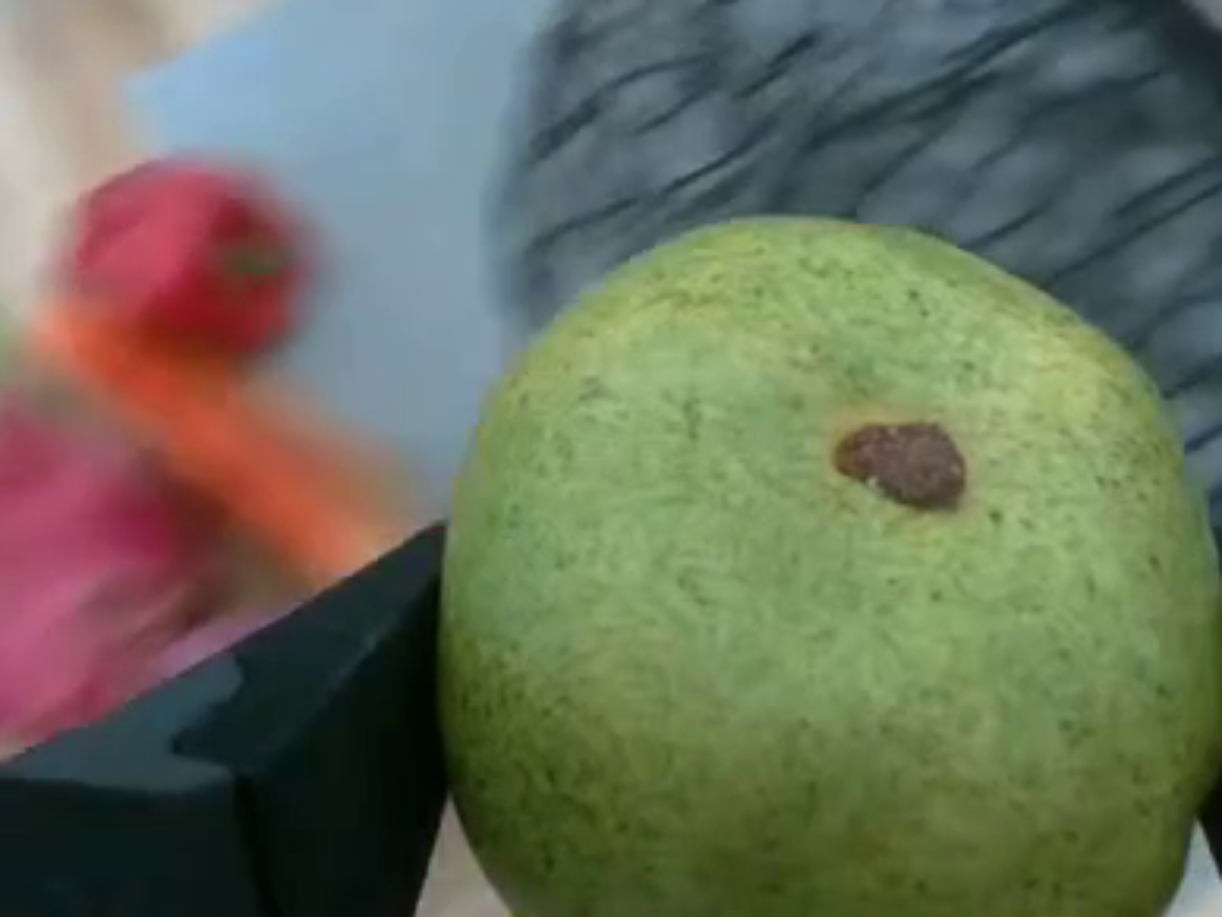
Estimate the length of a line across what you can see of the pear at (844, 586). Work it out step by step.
Actual size ≈ 6.4 cm
Endpoints: (445, 586), (1220, 586)
Apparent size = 1220 - 445 = 775 px
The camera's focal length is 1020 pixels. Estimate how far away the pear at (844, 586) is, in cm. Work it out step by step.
Distance = focal length · actual size / apparent size = 1020 · 6.4 / 775 = 8.4 cm
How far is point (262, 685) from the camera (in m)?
0.069
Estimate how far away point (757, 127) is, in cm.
41.5
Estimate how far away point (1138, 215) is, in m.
0.384
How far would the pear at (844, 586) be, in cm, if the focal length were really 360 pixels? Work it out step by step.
Distance = focal length · actual size / apparent size = 360 · 6.4 / 775 = 3.0 cm
